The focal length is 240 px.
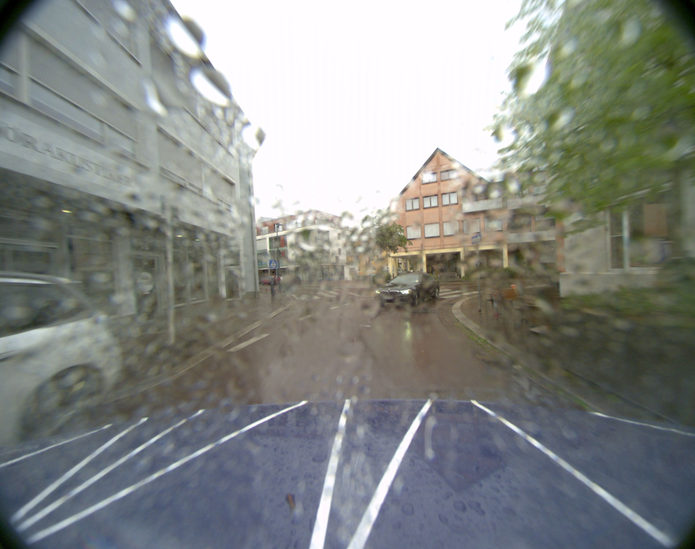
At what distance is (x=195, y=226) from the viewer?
841 centimetres

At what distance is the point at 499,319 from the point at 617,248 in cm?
397

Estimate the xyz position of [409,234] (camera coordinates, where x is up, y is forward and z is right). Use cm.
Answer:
(494, 2849, 709)

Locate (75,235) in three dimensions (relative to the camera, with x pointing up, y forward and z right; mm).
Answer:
(1103, 6480, -7266)

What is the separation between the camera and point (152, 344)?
6134mm

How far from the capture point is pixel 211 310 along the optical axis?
10.7 m

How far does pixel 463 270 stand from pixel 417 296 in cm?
1825

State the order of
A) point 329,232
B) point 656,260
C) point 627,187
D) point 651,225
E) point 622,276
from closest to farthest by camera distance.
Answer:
point 627,187
point 656,260
point 622,276
point 651,225
point 329,232

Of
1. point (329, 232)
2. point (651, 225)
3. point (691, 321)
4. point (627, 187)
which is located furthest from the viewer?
point (329, 232)

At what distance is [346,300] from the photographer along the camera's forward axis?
48.0 ft

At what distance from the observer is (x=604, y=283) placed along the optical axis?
22.4 feet

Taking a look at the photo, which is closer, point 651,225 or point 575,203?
point 575,203

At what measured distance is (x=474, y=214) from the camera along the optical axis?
84.4ft

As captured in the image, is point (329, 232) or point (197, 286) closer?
point (197, 286)

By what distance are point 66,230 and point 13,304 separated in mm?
4980

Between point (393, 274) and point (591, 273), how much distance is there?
22.4 m

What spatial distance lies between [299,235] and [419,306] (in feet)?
118

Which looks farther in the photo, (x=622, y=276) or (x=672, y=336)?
(x=622, y=276)

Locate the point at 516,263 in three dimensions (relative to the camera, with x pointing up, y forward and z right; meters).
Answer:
(1.47, 26.77, 18.33)

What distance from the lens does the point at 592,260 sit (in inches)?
286

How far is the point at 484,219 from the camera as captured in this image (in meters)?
25.3

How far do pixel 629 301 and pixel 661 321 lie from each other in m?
0.32

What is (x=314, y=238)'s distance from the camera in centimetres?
4228
